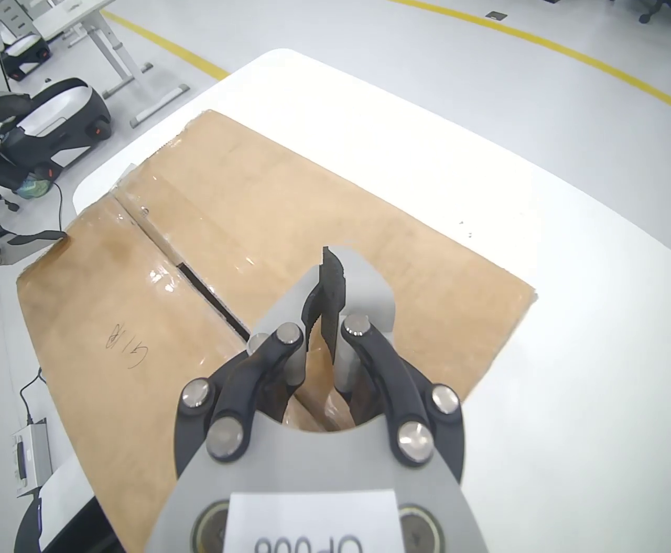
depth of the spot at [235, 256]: 16.9 cm.
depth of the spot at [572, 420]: 21.9 cm.
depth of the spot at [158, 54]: 202.3 cm.
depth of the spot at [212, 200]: 19.4 cm.
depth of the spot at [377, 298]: 9.4 cm.
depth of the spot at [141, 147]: 51.7 cm.
